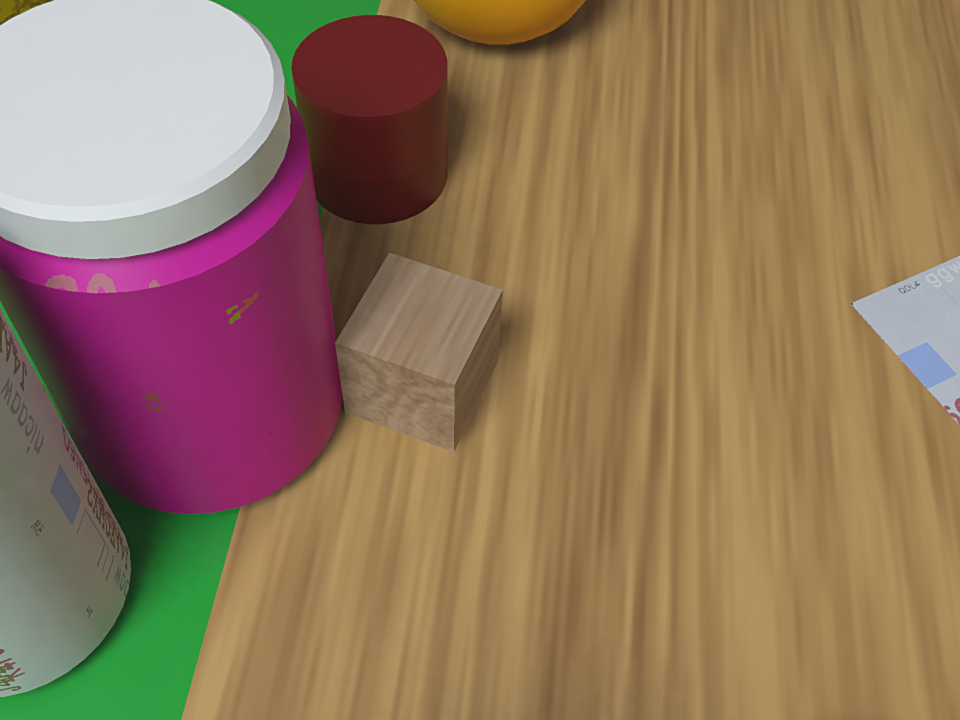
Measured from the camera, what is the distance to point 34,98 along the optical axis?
224 millimetres

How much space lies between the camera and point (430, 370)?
29.4 centimetres

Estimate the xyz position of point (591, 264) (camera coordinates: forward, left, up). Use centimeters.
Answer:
(36.4, -3.8, 3.2)

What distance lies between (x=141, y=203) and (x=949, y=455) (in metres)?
0.24

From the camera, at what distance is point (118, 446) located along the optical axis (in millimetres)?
274

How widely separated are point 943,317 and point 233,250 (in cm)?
24.1

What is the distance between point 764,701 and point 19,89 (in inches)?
9.05

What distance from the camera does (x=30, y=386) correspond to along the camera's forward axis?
0.22 meters

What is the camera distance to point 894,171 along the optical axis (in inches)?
15.49

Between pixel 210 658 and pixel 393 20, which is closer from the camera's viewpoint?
pixel 210 658

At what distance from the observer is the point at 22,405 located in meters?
0.22

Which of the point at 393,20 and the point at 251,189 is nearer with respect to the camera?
the point at 251,189

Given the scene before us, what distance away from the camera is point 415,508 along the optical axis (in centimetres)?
30.9

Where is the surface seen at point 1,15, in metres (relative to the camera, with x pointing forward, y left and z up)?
(1.774, 0.787, 0.567)

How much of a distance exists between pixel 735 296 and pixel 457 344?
4.31 inches

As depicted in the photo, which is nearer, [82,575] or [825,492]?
[82,575]

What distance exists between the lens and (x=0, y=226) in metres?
0.21
